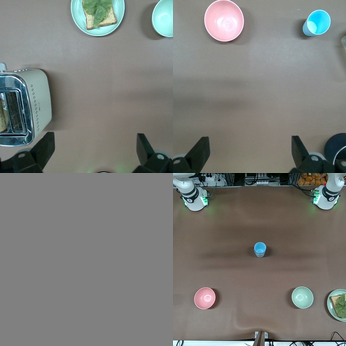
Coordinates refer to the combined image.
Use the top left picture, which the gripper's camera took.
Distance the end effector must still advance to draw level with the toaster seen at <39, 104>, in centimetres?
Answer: 33.0
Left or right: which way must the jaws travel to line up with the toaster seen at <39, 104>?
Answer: left
